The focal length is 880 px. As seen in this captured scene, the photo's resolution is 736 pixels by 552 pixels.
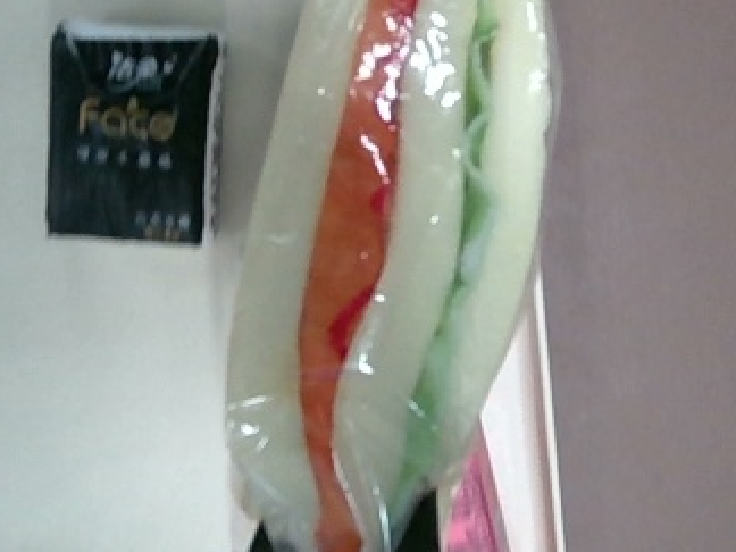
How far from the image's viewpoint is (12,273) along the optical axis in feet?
1.081

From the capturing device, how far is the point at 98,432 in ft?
1.115

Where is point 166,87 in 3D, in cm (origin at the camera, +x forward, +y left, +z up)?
(28.9, 6.6, 6.3)

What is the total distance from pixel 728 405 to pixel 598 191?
99 millimetres

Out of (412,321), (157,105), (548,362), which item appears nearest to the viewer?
(412,321)

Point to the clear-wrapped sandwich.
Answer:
(394, 237)

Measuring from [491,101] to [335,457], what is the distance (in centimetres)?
6.9

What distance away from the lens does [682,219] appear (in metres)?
0.323

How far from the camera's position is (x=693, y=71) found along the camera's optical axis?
1.024ft

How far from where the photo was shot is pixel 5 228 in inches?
12.84

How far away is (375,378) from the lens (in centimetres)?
14.0

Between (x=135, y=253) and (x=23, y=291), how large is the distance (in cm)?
4.4

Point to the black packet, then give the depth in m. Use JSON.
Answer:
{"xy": [135, 132], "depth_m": 0.292}

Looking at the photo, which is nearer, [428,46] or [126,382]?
[428,46]

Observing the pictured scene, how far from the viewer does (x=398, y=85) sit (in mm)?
153

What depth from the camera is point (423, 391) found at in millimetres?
142

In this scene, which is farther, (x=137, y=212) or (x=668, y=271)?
(x=668, y=271)

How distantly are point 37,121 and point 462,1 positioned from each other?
209 mm

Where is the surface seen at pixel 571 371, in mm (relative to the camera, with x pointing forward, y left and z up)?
(335, -78, -36)
